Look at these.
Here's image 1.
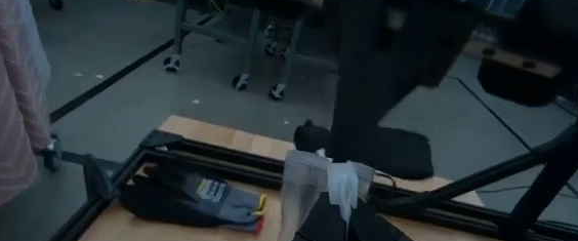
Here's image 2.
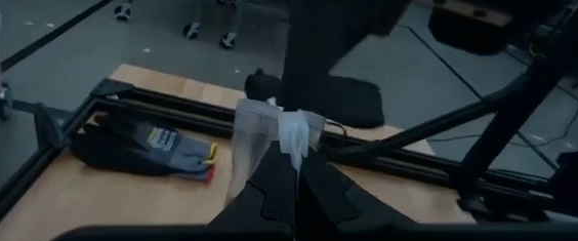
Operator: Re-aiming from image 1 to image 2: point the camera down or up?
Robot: down
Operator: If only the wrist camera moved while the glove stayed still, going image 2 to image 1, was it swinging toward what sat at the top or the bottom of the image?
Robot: the top
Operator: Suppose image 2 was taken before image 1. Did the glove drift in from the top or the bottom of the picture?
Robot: the top
